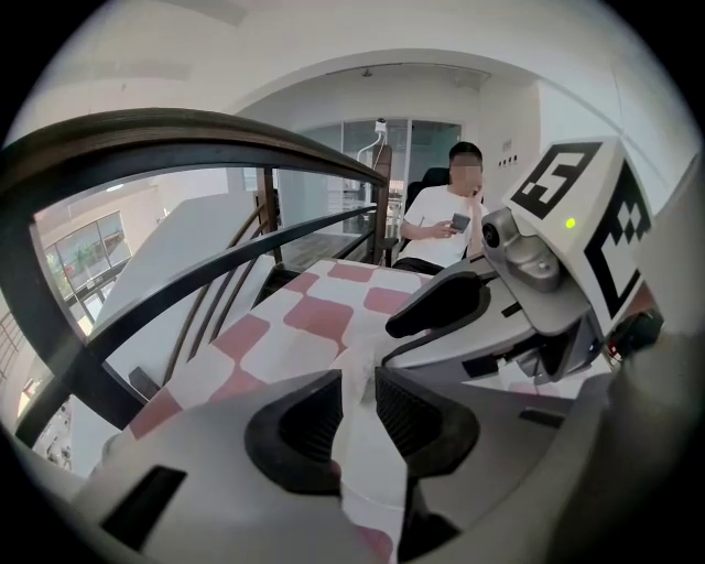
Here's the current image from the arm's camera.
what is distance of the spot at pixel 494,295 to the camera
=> 3.4 inches
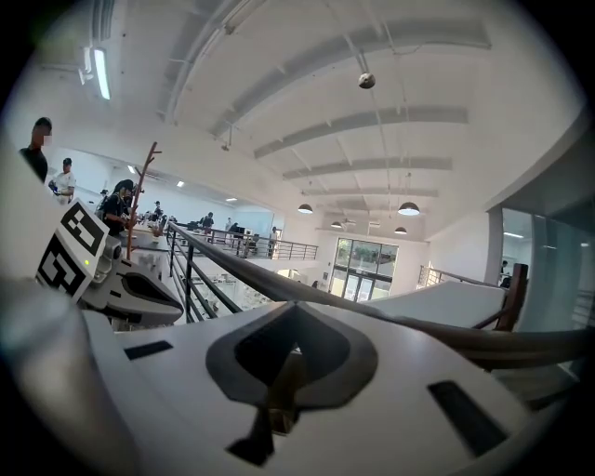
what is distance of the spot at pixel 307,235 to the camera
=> 258.3 inches
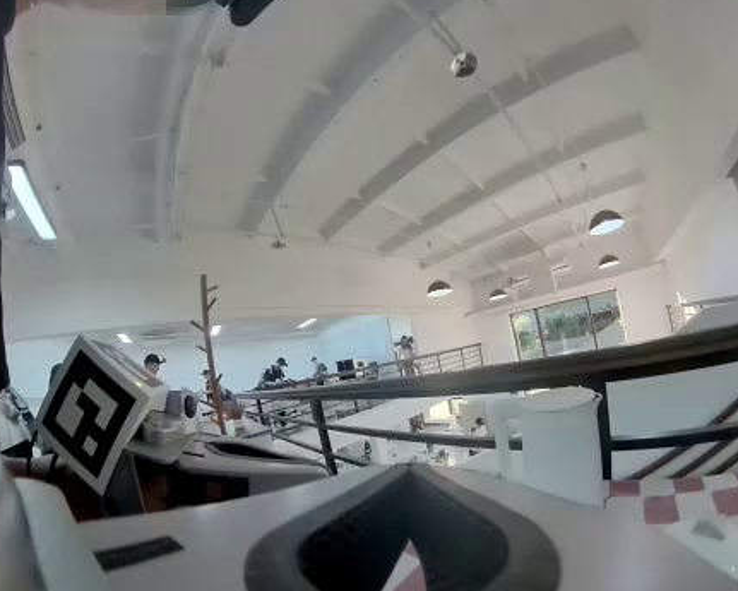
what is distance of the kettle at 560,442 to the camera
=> 11.8 inches
